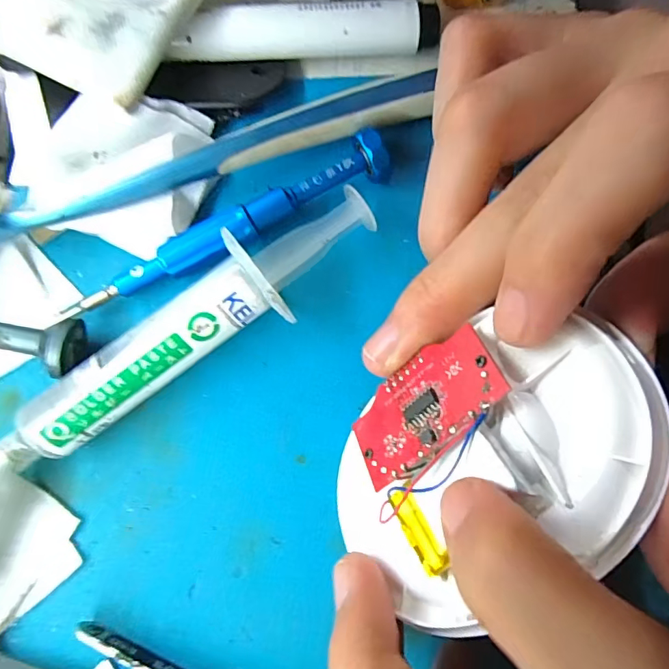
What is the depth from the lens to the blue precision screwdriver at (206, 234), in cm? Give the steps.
Opposite edges: (61, 313), (387, 149)
Real size across the line of sight: about 11.2 cm
Size in pixels = sqrt((387 - 61)^2 + (313 - 149)^2) = 365 px
Focal length: about 480 px
Distance from the camera = focal length * real size / size in pixels = 480 * 11.2 / 365 = 14.7 cm
